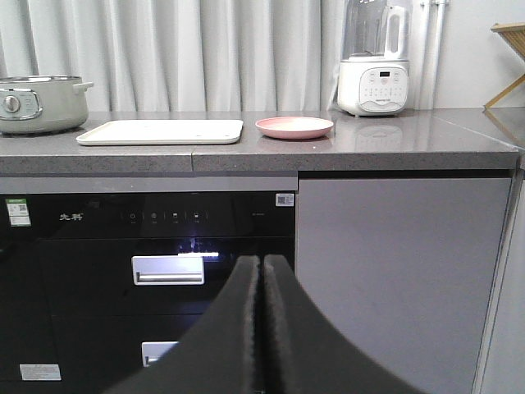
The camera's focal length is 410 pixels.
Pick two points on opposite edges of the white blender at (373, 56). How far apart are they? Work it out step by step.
Actual span: about 21.2 cm
Opposite edges: (343, 56), (407, 58)
Span in the image = sqrt((407 - 343)^2 + (58 - 56)^2) = 64 px
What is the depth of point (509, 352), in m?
0.920
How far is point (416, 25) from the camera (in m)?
1.353
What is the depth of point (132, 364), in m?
1.043
